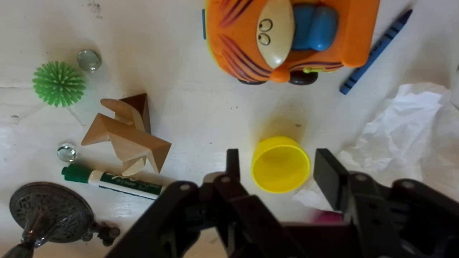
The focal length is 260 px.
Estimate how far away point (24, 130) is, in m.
0.270
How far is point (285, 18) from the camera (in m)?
0.165
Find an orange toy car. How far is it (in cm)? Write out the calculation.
Location: (287, 32)
Edge pixels: (207, 42), (370, 42)
Apparent size = 370 − 207 = 163 px
Actual size ≈ 11.4 cm
Distance from the camera = focal length × actual size ÷ apparent size = 260 × 11.4 ÷ 163 = 18.2 cm
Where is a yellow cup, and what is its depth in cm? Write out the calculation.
Location: (281, 168)
Edge pixels: (280, 135), (280, 192)
Apparent size = 192 − 135 = 57 px
Actual size ≈ 6.0 cm
Distance from the camera = focal length × actual size ÷ apparent size = 260 × 6.0 ÷ 57 = 27.4 cm
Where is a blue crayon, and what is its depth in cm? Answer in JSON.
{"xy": [377, 51], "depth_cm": 23.8}
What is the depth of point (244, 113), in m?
0.269
